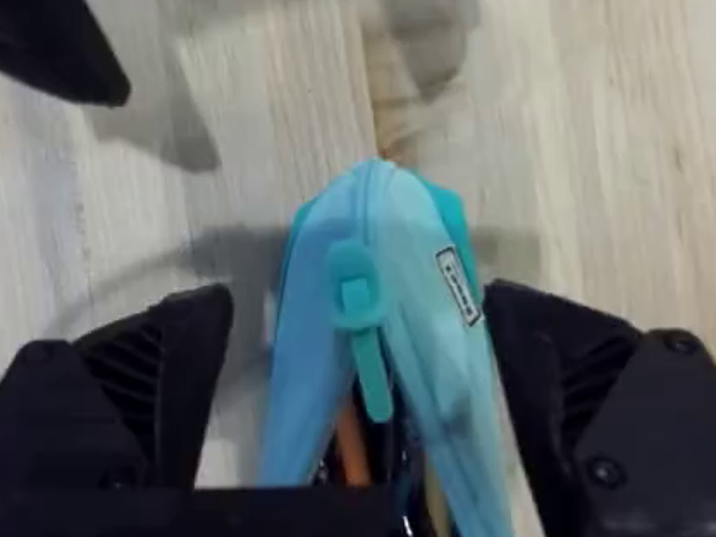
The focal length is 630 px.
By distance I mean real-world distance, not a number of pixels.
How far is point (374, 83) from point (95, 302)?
163mm

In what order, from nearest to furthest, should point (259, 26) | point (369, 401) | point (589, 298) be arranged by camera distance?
point (369, 401) → point (259, 26) → point (589, 298)

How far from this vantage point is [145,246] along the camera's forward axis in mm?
287

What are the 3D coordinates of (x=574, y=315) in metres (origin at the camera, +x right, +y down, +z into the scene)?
(0.061, 0.013, 0.178)

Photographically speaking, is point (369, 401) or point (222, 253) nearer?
point (369, 401)

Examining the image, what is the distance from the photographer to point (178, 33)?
11.13 inches

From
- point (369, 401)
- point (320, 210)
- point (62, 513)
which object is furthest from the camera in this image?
point (320, 210)

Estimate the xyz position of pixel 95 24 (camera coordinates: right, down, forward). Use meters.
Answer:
(-0.064, -0.059, 0.151)

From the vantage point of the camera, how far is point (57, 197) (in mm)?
283

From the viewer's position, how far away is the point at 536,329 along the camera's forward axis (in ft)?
0.580

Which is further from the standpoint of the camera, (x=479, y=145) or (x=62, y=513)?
(x=479, y=145)

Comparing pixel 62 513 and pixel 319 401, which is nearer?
pixel 62 513

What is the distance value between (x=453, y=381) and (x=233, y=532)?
126 mm

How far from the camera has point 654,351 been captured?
16.0 cm

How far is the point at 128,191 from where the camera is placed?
285 millimetres

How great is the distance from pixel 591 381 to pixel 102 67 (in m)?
0.143

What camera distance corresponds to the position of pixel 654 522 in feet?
0.385

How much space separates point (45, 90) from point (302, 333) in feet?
0.409

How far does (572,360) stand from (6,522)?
13.4 cm

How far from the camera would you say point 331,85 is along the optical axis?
0.290 m

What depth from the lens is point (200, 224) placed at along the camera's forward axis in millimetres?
289

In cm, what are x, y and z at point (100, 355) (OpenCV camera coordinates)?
(-6.9, 2.3, 17.0)

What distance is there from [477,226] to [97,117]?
18.2 cm
